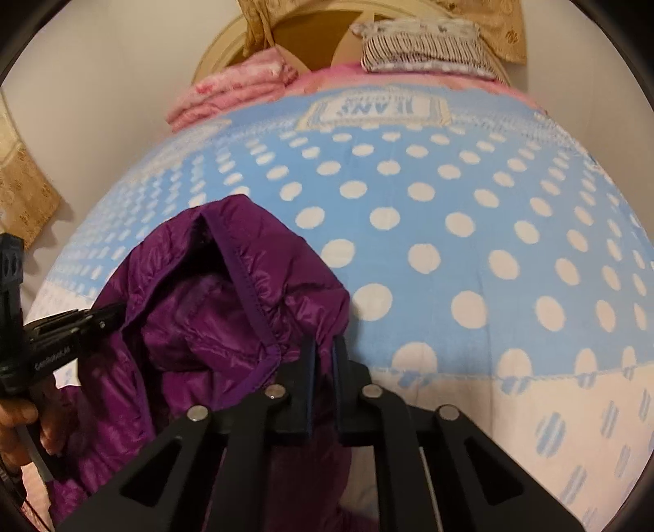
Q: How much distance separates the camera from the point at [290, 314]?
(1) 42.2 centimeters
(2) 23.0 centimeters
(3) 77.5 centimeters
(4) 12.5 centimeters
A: (4) 12.5 centimeters
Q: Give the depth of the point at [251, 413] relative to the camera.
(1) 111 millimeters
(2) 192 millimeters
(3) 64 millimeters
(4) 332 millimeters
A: (3) 64 millimeters
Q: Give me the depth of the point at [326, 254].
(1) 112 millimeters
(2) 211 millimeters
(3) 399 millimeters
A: (2) 211 millimeters
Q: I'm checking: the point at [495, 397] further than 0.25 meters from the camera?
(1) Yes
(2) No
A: (2) No
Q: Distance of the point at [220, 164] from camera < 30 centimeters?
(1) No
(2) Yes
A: (1) No
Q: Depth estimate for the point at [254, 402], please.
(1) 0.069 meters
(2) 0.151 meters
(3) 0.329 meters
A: (1) 0.069 meters
